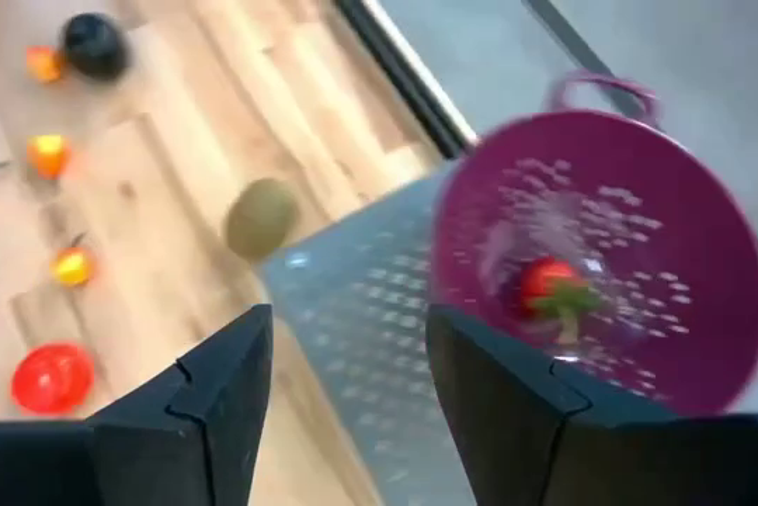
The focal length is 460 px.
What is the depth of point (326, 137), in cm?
44.2
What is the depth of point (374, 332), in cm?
25.6
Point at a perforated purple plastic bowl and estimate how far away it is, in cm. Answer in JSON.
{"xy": [579, 189], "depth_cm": 24.3}
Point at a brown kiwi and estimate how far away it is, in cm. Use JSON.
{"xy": [264, 212], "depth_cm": 36.8}
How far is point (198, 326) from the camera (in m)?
0.385
